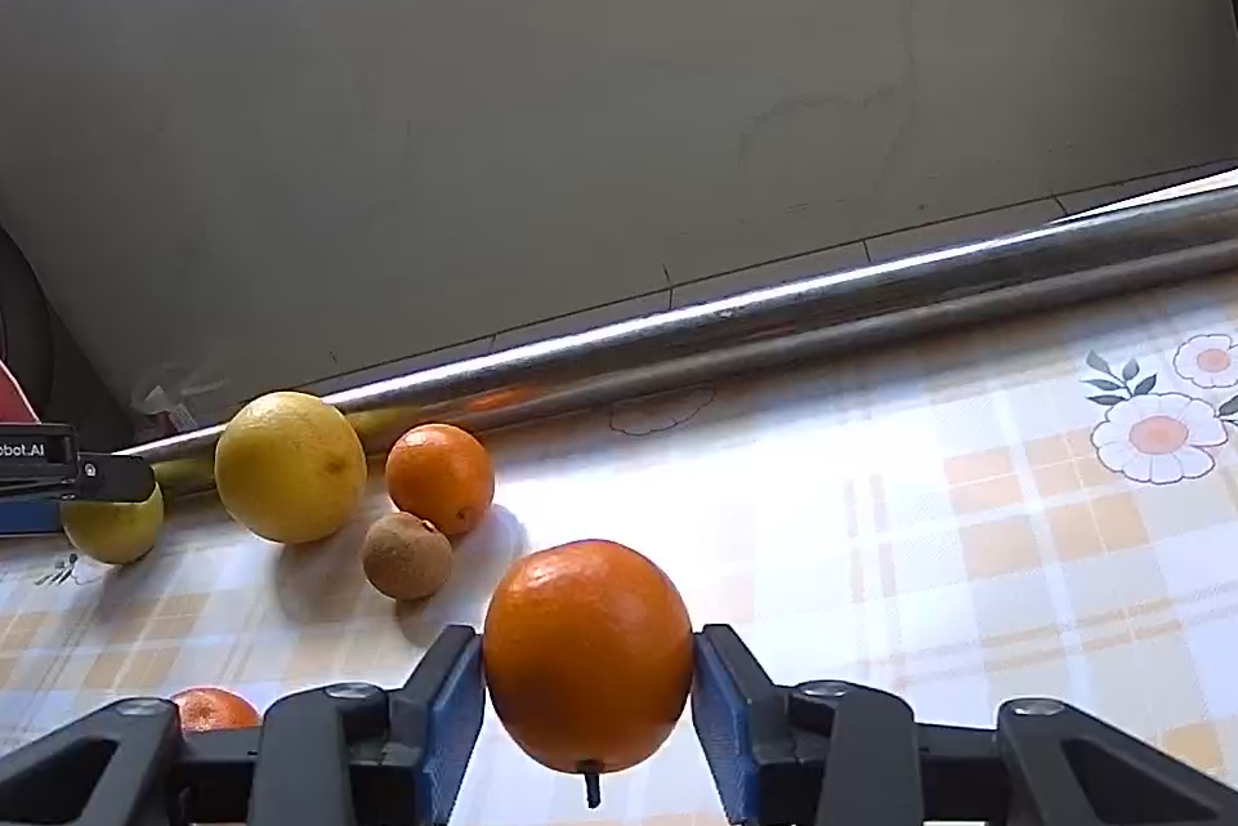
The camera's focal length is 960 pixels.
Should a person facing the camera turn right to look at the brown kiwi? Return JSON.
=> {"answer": "yes"}
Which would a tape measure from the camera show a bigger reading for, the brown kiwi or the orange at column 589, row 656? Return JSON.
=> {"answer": "the brown kiwi"}
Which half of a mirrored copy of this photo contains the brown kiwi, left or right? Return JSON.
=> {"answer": "right"}
